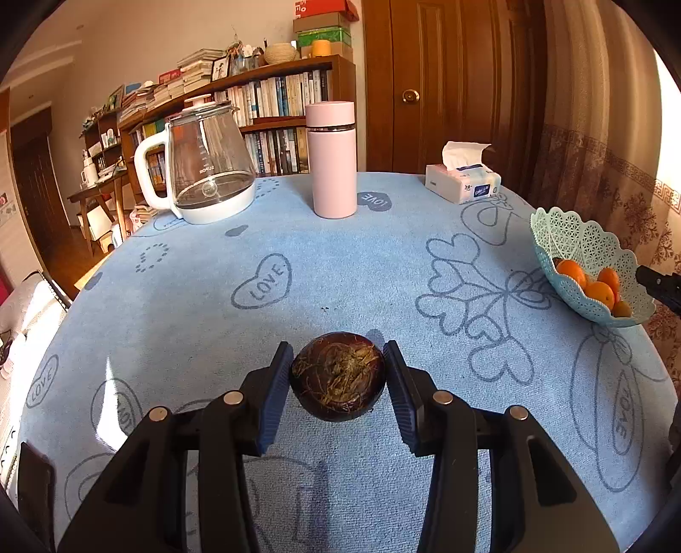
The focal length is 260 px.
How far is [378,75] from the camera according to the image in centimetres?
88.6

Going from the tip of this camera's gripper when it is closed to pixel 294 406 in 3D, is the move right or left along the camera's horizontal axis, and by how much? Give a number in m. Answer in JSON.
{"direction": "left", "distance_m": 0.029}

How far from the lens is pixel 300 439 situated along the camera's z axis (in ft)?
0.468

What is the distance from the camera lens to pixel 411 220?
0.349 meters

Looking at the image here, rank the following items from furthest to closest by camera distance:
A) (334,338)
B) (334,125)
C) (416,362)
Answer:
(334,125), (416,362), (334,338)

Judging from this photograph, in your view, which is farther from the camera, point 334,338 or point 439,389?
point 439,389

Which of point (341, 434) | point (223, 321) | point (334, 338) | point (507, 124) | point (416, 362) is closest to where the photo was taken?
point (334, 338)

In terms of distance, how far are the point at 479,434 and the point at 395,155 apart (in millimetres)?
1236

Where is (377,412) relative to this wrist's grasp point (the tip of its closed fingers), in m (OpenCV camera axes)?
(0.026, 0.052, 0.025)

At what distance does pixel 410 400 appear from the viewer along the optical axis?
0.077 meters

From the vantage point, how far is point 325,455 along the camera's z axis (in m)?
0.134

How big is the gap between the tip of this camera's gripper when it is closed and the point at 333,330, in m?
0.082

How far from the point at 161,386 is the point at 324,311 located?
15.7cm

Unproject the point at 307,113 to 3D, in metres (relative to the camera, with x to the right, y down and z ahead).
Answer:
(-0.039, -0.211, 0.281)

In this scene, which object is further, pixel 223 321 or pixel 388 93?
pixel 388 93

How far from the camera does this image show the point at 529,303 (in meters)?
0.220

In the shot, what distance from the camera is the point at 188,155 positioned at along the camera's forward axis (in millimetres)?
323

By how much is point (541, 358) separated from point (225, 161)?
0.471 metres

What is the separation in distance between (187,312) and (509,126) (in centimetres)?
131.1

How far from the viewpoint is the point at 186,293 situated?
0.246m

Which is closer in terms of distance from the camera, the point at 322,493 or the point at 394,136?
the point at 322,493

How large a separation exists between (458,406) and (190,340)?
0.700ft

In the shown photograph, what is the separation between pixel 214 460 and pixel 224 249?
11.46 inches

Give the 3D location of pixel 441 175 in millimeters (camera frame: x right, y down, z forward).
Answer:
(182, -186, 412)

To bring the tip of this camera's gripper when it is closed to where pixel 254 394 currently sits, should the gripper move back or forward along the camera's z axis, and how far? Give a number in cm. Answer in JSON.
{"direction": "back", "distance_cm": 5.1}

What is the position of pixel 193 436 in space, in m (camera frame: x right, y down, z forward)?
(-0.045, 0.049, 0.062)

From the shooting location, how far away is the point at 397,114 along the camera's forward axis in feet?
3.216
